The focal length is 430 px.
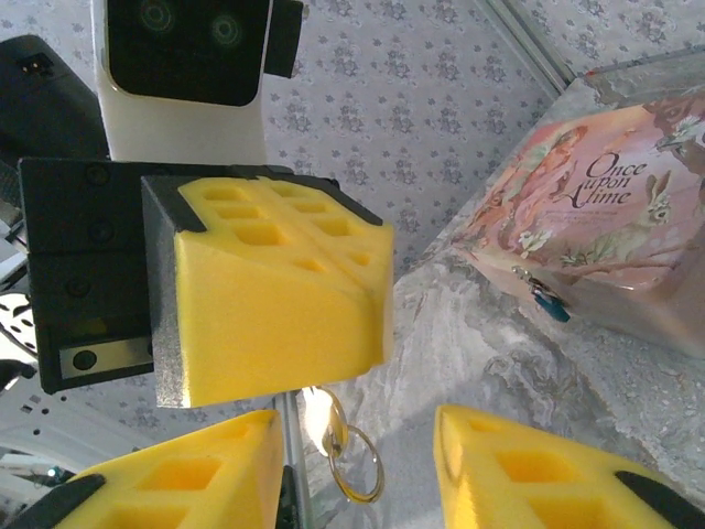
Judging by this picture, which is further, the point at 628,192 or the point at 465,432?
the point at 628,192

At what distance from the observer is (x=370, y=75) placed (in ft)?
2.196

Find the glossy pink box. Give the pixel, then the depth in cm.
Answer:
(600,231), 30.8 cm

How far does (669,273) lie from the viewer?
24.9 cm

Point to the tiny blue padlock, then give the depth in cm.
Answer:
[548, 302], 37.5 cm

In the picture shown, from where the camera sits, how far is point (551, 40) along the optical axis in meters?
0.672

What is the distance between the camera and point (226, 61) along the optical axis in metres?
0.115

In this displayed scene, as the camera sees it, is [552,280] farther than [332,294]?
Yes

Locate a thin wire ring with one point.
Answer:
[358,464]

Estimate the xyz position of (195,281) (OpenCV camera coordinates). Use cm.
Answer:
(-2.6, 0.3, 7.0)

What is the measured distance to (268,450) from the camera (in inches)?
3.18

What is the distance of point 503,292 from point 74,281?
451 mm

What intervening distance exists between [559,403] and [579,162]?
0.205 m

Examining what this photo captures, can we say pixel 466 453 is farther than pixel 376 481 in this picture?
No

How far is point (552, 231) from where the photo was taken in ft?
1.141

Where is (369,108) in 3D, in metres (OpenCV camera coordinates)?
(0.023, -0.246, 0.681)

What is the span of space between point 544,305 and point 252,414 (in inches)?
13.64

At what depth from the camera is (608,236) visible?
0.300 meters

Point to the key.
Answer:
(329, 424)

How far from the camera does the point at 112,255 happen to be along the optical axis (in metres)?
0.109

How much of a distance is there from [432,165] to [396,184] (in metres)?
0.070
